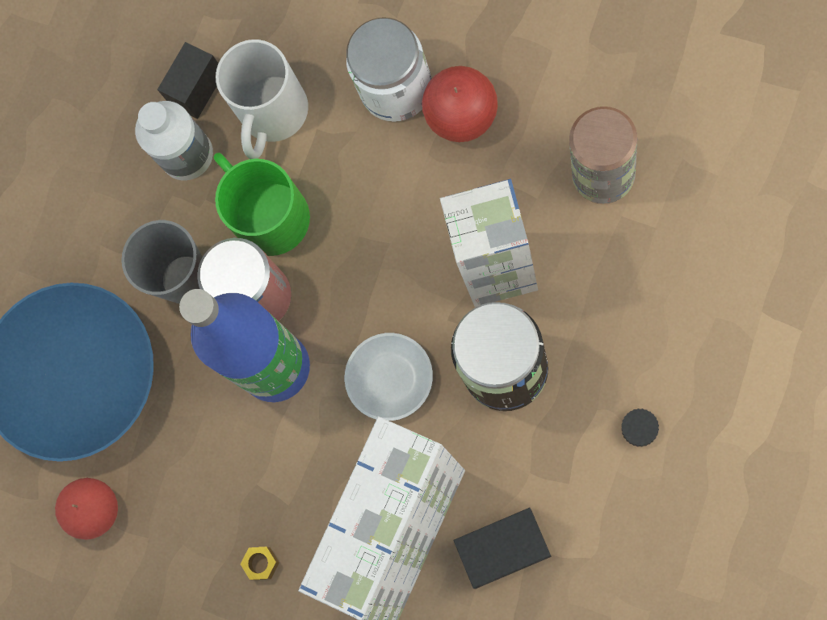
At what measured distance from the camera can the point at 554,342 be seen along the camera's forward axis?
1.50 metres

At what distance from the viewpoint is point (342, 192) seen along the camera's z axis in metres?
1.57

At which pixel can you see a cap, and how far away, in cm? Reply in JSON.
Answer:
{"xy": [640, 427], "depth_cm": 146.2}

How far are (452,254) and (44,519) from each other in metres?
0.51

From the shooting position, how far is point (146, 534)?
1.52 meters

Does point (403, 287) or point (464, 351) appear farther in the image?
point (403, 287)

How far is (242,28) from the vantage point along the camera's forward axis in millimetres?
1624

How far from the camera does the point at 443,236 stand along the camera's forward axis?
5.063ft

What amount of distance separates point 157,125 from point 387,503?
1.566 feet

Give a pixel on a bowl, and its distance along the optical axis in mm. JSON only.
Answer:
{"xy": [71, 371], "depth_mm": 1561}

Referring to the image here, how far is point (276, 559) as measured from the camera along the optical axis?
4.879 ft

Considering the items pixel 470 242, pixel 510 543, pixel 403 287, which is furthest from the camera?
pixel 403 287

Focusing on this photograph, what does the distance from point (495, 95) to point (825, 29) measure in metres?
0.36

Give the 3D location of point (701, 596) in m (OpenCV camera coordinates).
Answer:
(0.283, 0.282, 1.431)

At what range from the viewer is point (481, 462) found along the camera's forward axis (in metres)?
1.49

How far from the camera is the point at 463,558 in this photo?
1.44 meters

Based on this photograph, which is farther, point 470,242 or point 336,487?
point 336,487

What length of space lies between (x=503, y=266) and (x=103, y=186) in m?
0.49

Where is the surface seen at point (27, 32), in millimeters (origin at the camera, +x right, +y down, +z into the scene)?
(-440, -316, 1658)
